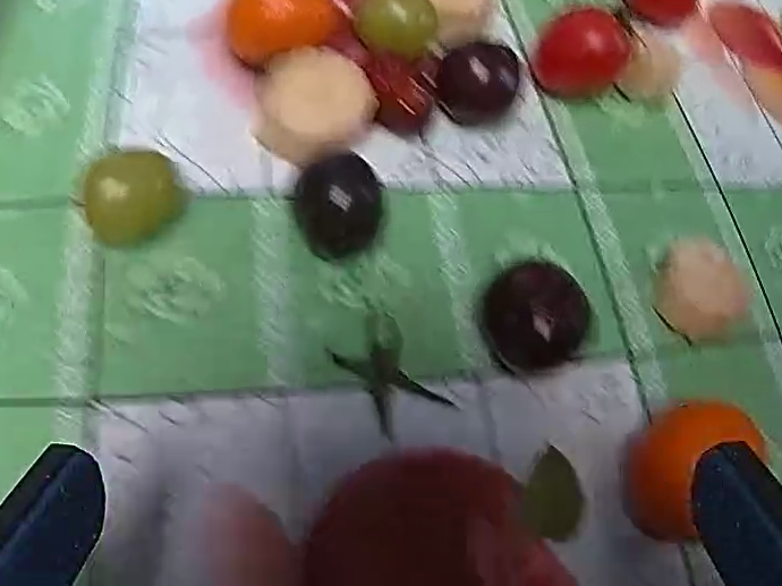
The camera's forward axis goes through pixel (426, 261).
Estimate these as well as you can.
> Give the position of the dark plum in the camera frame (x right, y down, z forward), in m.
[0.025, -0.049, 0.204]
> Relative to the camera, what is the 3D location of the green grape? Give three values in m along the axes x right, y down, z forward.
[0.001, -0.072, 0.215]
